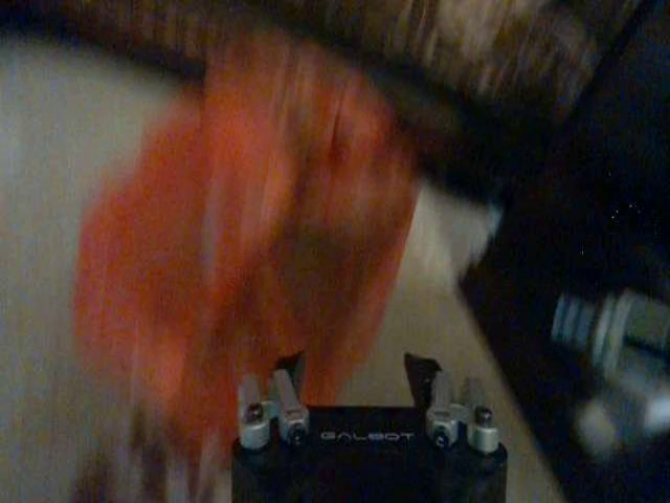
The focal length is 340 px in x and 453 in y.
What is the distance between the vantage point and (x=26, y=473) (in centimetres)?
31.1

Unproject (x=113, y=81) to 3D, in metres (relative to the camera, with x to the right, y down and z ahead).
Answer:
(-0.463, -0.267, 0.686)

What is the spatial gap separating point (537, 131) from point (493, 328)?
518mm

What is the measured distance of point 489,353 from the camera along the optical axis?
714mm

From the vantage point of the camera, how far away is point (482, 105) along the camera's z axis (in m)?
0.878

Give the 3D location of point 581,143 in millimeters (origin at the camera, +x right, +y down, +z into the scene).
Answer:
(423, -149, 594)

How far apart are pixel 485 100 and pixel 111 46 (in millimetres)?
850

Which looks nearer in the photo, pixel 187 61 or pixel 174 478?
pixel 174 478

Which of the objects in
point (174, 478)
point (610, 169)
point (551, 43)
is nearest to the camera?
point (174, 478)

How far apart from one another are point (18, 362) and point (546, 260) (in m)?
0.787

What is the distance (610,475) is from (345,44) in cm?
73.7

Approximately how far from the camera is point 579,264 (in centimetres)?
59.9

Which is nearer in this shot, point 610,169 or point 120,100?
point 610,169

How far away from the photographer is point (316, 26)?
0.673m

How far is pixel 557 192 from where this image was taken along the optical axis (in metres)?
0.629

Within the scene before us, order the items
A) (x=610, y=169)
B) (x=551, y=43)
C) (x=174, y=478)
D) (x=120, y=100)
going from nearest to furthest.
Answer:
(x=174, y=478) → (x=610, y=169) → (x=120, y=100) → (x=551, y=43)

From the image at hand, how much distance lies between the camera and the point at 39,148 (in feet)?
1.820

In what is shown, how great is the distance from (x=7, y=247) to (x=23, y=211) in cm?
6.0

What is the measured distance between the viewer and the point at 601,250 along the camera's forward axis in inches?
22.67

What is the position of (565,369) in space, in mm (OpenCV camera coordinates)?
(389, 147, 585)

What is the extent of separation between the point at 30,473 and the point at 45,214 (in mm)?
297

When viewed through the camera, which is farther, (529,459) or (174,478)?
(529,459)

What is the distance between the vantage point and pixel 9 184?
1.611 ft
